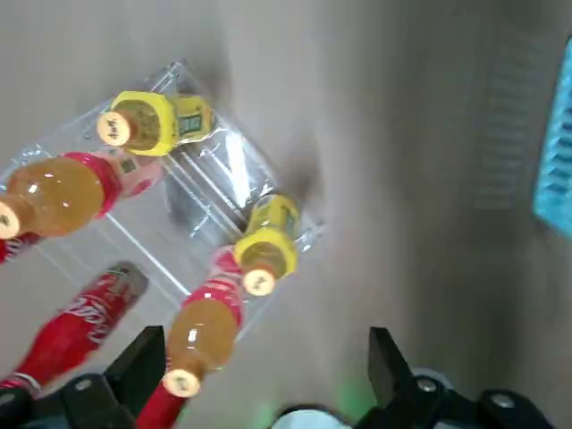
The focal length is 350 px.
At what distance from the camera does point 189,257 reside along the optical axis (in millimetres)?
573

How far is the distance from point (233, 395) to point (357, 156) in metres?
0.505

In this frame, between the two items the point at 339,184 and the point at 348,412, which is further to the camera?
the point at 348,412

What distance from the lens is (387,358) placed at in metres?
0.111

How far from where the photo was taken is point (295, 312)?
59.7cm

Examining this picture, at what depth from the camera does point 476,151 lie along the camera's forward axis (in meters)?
0.494

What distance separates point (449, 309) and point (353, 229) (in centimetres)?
22.1

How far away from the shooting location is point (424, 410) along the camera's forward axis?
0.277 feet

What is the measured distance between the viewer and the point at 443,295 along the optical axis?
573mm

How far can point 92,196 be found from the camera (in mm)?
301

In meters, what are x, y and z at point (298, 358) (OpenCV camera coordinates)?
(0.021, 0.254, 0.630)

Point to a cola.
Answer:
(71, 326)

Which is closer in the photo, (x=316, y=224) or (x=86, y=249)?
(x=316, y=224)

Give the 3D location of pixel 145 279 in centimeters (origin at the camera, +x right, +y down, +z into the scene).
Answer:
(-16.9, 7.1, 41.1)

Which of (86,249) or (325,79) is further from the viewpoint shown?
(86,249)

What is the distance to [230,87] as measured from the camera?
0.482 meters

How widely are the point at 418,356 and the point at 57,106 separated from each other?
0.710 m

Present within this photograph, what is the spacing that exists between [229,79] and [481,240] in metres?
0.450
